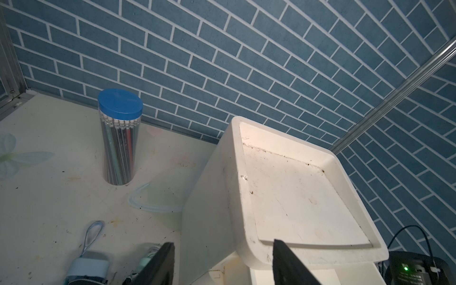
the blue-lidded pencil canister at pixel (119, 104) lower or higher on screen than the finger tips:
higher
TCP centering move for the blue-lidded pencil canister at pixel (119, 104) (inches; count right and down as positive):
(-7, -1)
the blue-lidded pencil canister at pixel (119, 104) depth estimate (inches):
11
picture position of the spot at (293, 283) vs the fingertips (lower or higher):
lower
